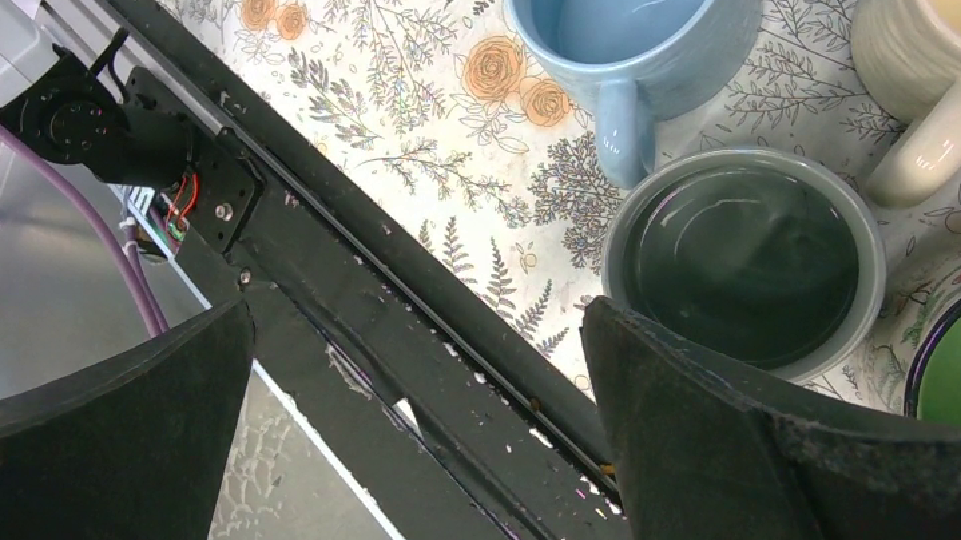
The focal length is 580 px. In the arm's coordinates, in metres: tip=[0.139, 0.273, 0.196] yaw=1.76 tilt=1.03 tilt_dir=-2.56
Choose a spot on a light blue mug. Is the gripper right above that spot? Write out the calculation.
Light blue mug: at (632, 0)
Where the gripper would land: (608, 283)
Error right in the image ≈ 0.017 m
Error up in the image ≈ 0.148 m
Image right, in the arm's axes = (cos(yaw), sin(yaw)) = (cos(1.76), sin(1.76)) = (-0.188, 0.982)
Image up, in the arm's axes = (-sin(yaw), cos(yaw)) = (-0.982, -0.188)
Move = error right × image right + error up × image up = 0.017 × (-0.188, 0.982) + 0.148 × (-0.982, -0.188) = (-0.149, -0.011) m
New position = tip + move = (0.139, 0.273) + (-0.149, -0.011) = (-0.010, 0.262) m
Distance to move = √((-0.149)² + (-0.011)²) = 0.149 m
Lined up (within 0.02 m)? 0.149 ≥ 0.02, so no
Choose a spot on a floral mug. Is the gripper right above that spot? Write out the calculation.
Floral mug: at (936, 297)
Where the gripper would land: (608, 283)
Error right in the image ≈ 0.119 m
Error up in the image ≈ 0.002 m
Image right, in the arm's axes = (cos(yaw), sin(yaw)) = (cos(1.76), sin(1.76)) = (-0.188, 0.982)
Image up, in the arm's axes = (-sin(yaw), cos(yaw)) = (-0.982, -0.188)
Move = error right × image right + error up × image up = 0.119 × (-0.188, 0.982) + 0.002 × (-0.982, -0.188) = (-0.024, 0.116) m
New position = tip + move = (0.139, 0.273) + (-0.024, 0.116) = (0.115, 0.389) m
Distance to move = √((-0.024)² + 0.116²) = 0.118 m
Lined up (within 0.02 m)? 0.118 ≥ 0.02, so no
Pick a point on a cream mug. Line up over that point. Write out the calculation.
Cream mug: at (916, 31)
Where the gripper would land: (608, 283)
Error right in the image ≈ 0.120 m
Error up in the image ≈ 0.087 m
Image right, in the arm's axes = (cos(yaw), sin(yaw)) = (cos(1.76), sin(1.76)) = (-0.188, 0.982)
Image up, in the arm's axes = (-sin(yaw), cos(yaw)) = (-0.982, -0.188)
Move = error right × image right + error up × image up = 0.120 × (-0.188, 0.982) + 0.087 × (-0.982, -0.188) = (-0.108, 0.101) m
New position = tip + move = (0.139, 0.273) + (-0.108, 0.101) = (0.031, 0.374) m
Distance to move = √((-0.108)² + 0.101²) = 0.148 m
Lined up already (within 0.02 m)? 0.148 ≥ 0.02, so no
